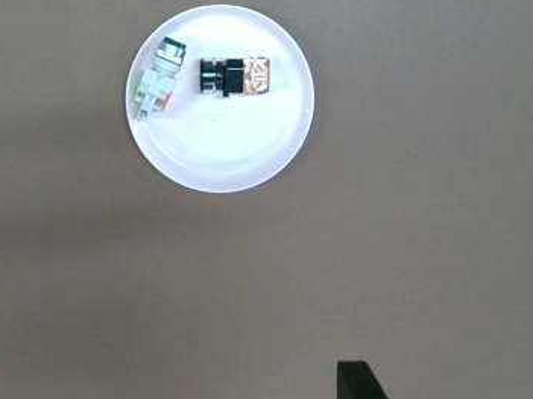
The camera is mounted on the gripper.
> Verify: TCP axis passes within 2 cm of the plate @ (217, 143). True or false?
False
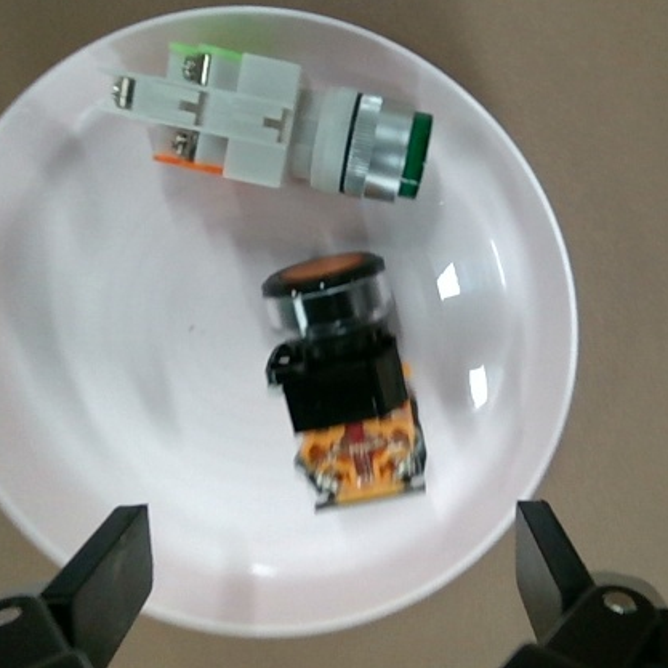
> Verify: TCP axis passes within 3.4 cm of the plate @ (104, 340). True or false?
False
